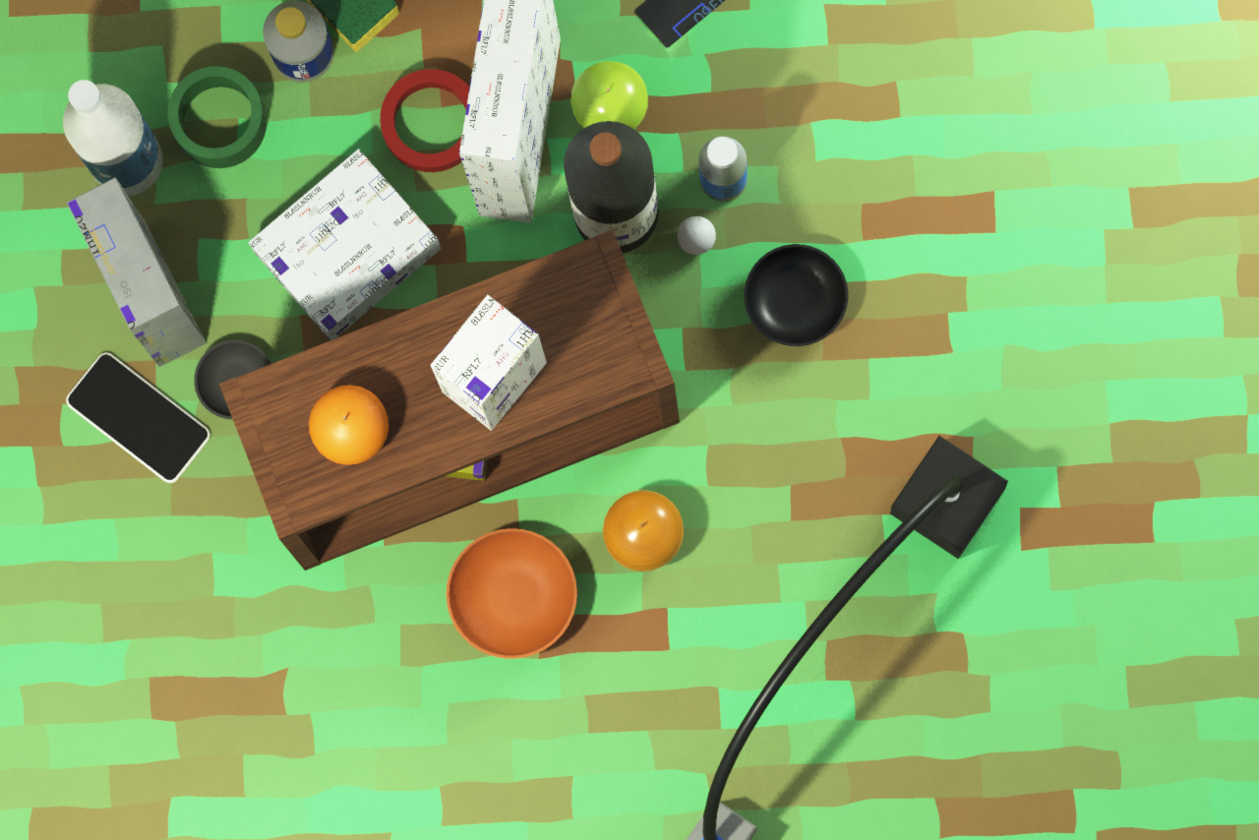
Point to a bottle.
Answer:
[298,41]

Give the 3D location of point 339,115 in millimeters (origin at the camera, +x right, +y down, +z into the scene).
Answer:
(-302, -317, 4777)

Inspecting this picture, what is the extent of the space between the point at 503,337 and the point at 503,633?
0.47 meters

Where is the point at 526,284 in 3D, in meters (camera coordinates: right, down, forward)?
(-0.101, -0.132, 4.488)

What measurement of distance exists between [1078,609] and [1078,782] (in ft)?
0.58

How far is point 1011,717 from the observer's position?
15.277ft

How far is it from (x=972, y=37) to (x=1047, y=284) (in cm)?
27.2

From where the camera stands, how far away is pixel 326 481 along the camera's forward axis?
14.645ft

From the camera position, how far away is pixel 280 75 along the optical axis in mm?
4786

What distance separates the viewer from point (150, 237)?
15.382ft

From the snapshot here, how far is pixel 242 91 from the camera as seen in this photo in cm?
476.8

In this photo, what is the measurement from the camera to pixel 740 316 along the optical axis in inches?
186.23

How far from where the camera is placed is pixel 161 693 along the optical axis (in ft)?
15.38

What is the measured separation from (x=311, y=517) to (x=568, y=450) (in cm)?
34.8

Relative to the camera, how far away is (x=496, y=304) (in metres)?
4.32
